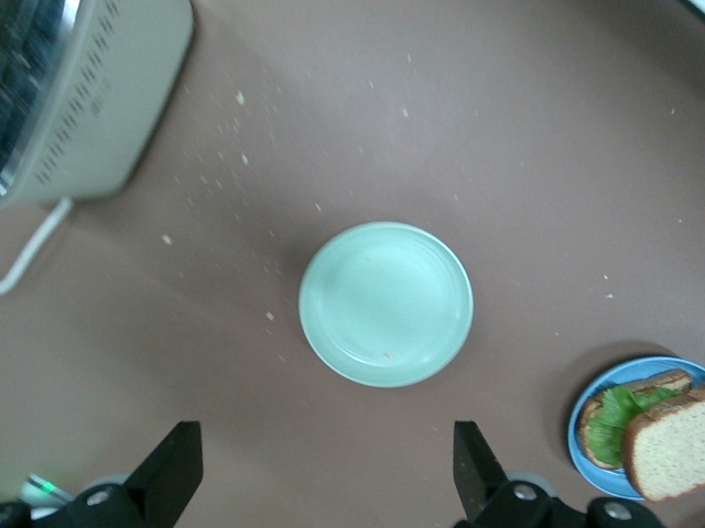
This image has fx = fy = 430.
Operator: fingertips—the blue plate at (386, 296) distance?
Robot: I'd put it at 0.347 metres.
